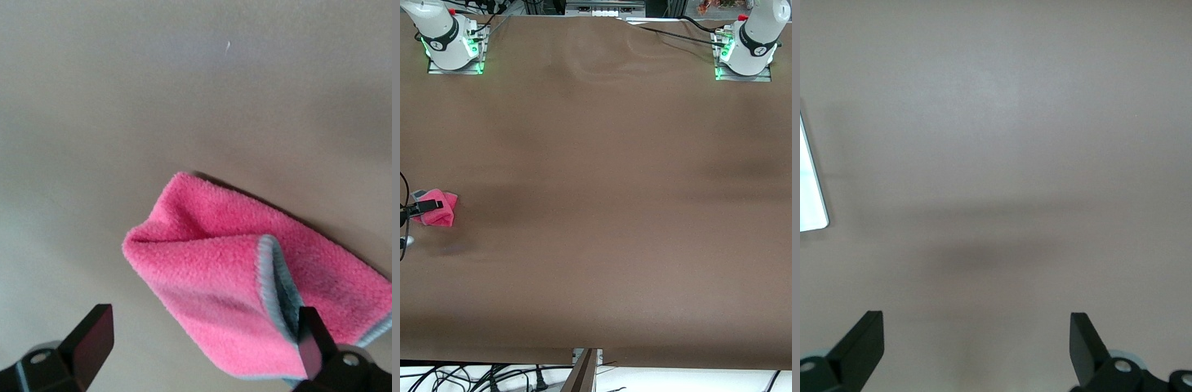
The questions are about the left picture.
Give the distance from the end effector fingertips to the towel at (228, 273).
0.046 metres
